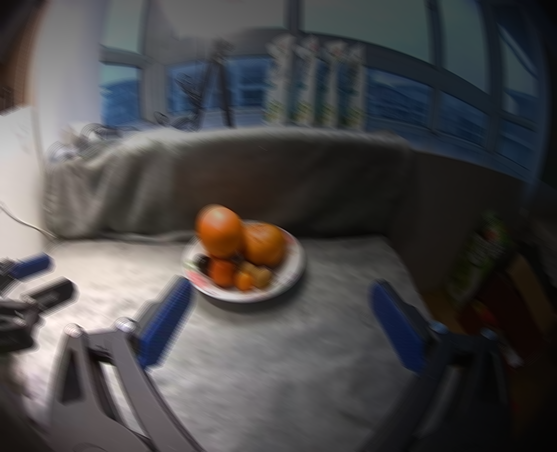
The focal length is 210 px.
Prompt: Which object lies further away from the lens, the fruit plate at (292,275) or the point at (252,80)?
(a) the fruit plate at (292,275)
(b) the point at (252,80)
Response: b

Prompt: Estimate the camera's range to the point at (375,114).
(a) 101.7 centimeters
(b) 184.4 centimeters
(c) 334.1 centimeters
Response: a

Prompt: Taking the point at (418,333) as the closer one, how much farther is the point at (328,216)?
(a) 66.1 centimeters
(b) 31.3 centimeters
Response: b

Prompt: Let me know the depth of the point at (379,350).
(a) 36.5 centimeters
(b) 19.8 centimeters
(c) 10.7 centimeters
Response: b

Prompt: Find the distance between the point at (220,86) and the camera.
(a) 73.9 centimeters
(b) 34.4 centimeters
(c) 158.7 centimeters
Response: b

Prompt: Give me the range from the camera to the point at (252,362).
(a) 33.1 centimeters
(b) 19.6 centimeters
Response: b

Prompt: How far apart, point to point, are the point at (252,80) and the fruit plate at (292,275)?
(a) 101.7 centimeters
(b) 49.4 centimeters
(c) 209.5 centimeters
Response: a

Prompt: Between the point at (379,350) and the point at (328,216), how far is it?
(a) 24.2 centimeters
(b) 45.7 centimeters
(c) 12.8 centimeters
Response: a

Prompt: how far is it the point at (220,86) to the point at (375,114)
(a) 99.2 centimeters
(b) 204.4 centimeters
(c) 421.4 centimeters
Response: a

